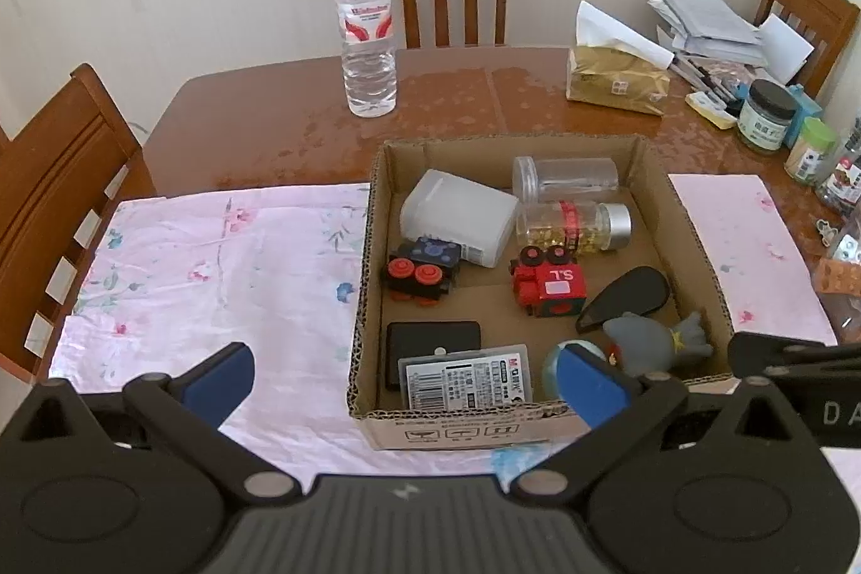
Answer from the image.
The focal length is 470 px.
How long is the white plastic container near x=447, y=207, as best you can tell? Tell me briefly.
It's 3.5in long.

